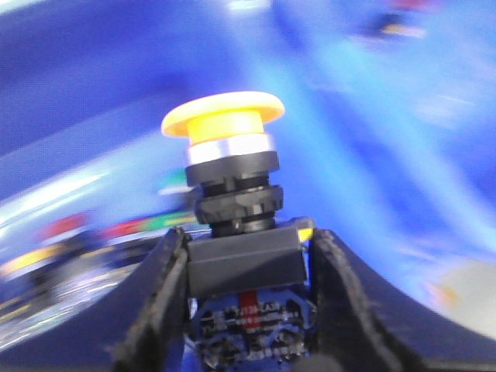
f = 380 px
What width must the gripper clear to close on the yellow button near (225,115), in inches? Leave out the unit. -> 0.5
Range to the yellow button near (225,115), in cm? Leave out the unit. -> 10.6
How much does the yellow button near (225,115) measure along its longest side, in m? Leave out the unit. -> 0.037
